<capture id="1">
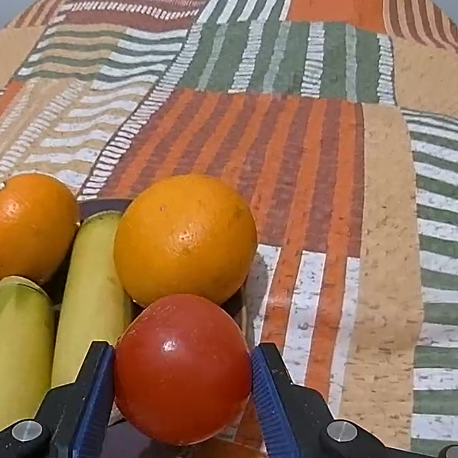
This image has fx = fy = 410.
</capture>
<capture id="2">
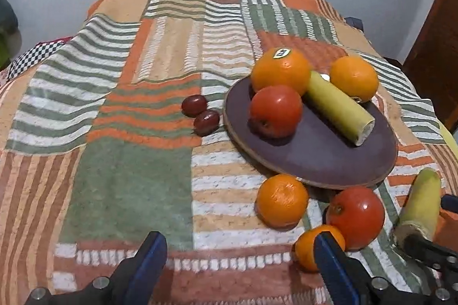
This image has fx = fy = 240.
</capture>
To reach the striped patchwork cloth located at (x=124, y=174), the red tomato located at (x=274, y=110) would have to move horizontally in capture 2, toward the left.
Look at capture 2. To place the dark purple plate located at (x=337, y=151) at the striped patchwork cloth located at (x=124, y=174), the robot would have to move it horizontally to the left in the image.
